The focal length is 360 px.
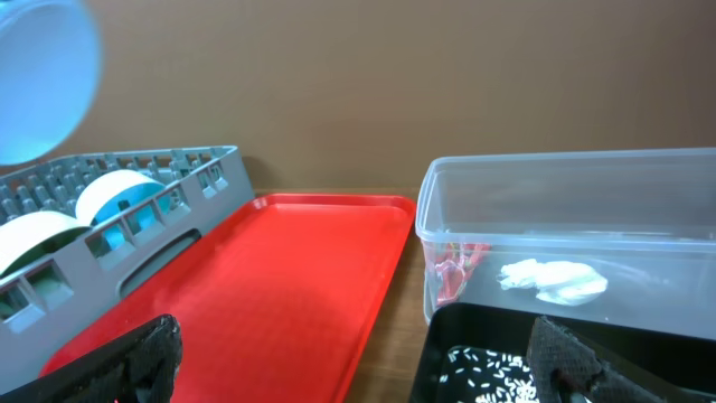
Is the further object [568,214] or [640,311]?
[568,214]

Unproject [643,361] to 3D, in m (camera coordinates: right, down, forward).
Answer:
(0.208, 0.116, 0.259)

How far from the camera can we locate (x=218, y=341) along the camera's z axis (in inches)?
14.10

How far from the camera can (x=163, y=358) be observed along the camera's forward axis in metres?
0.086

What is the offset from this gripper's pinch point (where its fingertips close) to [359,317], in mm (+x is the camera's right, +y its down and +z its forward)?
(5, 81, 266)

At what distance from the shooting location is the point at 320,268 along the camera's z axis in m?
0.445

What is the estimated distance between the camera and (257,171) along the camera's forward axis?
69.7cm

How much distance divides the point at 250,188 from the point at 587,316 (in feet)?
1.793

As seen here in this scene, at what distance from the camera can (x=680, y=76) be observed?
0.446 m

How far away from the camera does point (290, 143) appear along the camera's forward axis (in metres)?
0.648

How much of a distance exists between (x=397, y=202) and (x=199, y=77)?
1.360 ft

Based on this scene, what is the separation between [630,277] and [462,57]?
0.350m

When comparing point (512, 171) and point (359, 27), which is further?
point (359, 27)

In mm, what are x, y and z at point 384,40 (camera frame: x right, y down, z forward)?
(43, -232, 526)

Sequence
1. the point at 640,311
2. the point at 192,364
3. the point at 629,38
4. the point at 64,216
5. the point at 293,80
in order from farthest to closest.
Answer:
the point at 293,80, the point at 629,38, the point at 64,216, the point at 192,364, the point at 640,311

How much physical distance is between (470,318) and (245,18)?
1.777ft

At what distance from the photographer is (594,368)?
70 mm

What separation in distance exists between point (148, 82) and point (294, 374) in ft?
2.039

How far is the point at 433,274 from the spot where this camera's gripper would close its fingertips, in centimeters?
23.5

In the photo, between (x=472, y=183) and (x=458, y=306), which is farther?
(x=472, y=183)

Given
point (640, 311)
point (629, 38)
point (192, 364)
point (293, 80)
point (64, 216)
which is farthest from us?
point (293, 80)

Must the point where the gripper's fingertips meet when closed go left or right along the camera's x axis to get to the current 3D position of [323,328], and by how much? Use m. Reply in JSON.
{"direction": "left", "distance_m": 0.030}

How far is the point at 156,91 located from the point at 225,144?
0.538 feet

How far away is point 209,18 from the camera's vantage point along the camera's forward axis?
1.924ft

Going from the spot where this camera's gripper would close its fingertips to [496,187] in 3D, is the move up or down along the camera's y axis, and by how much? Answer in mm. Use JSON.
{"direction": "up", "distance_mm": 50}

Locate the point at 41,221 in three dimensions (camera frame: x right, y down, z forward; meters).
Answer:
(-0.324, 0.021, 0.372)

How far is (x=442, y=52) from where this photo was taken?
0.511 meters
